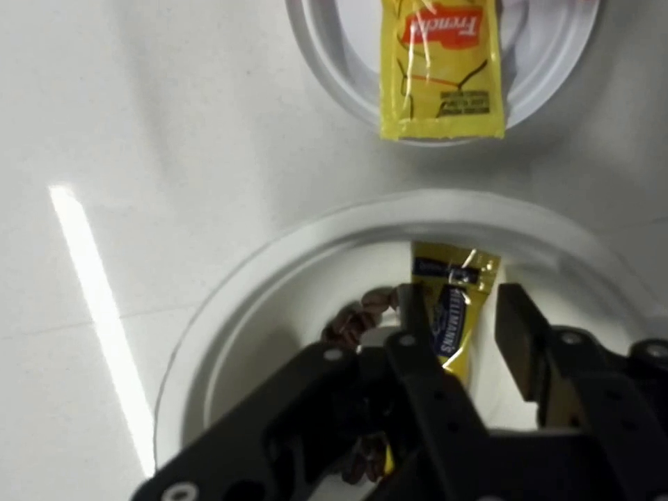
* **the yellow sauce packet at pixel (x=449, y=319) depth:** 16 centimetres.
* **depth order point (x=229, y=376) vs point (x=257, y=118) - farther:** Point (x=257, y=118).
* **farther from viewpoint point (x=106, y=441) vs point (x=440, y=207):** Point (x=106, y=441).
